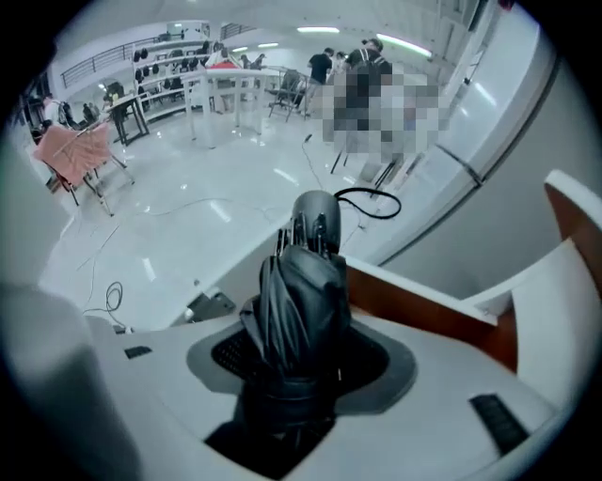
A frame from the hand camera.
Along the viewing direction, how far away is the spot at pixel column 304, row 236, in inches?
That's 4.0 inches.

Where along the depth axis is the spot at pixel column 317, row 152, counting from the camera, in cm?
The depth is 159.4 centimetres.

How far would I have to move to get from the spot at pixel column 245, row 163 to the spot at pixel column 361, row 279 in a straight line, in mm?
Estimated: 1388 millimetres.

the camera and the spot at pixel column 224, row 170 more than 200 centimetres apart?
no

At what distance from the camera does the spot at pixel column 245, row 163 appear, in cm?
It's about 116.2 centimetres away.

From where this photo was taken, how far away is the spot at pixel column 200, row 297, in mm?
It's roughly 102 millimetres from the lens.

